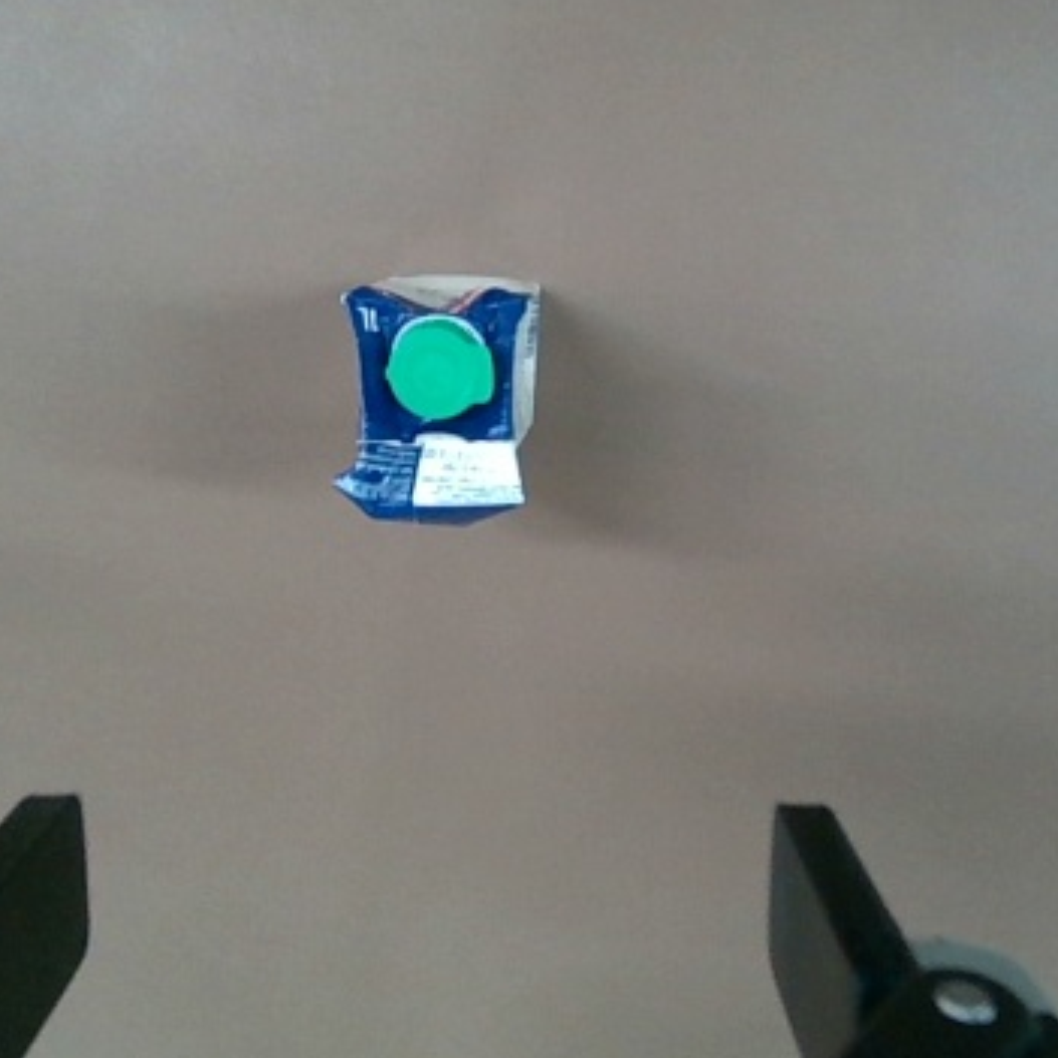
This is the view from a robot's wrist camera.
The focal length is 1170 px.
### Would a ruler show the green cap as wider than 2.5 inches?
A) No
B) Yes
A

